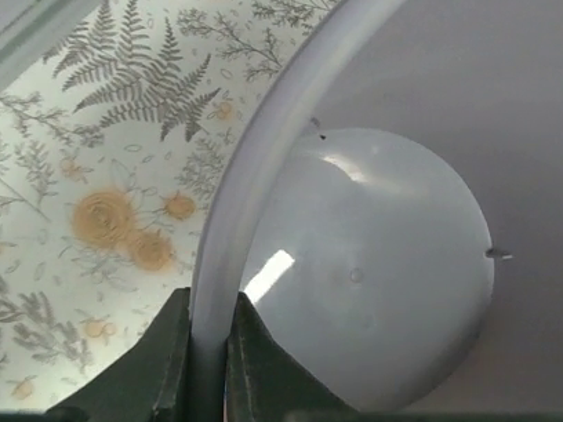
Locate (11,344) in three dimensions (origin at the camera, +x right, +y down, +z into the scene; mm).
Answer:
(-186, 92, 389)

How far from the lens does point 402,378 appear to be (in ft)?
0.754

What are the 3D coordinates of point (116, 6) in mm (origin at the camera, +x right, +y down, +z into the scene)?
(-126, -156, 444)

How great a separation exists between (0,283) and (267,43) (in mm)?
268

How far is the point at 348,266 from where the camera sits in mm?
220

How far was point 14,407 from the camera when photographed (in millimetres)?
383

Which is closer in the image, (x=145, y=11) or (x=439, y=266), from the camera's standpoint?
(x=439, y=266)

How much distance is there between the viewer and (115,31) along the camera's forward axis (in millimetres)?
441

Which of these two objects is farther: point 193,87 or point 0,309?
point 193,87

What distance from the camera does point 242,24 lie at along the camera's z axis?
0.465 m

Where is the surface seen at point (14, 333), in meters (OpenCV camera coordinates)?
(-0.185, 0.084, 0.390)

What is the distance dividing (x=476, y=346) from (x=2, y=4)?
0.400 meters

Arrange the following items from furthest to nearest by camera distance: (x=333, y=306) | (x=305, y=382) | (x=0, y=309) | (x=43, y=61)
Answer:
(x=43, y=61), (x=0, y=309), (x=333, y=306), (x=305, y=382)

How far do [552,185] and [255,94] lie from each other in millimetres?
274

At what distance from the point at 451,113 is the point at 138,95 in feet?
0.927

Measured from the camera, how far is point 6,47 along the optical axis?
427 millimetres

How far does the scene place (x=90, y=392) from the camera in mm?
81

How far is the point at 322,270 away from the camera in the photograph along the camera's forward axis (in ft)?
0.714

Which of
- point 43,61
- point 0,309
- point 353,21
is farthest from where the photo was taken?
point 43,61

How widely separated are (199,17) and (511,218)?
1.017ft

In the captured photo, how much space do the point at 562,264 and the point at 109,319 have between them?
0.291 m

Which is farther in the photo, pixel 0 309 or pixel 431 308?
pixel 0 309

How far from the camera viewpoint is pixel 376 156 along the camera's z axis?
0.223 metres
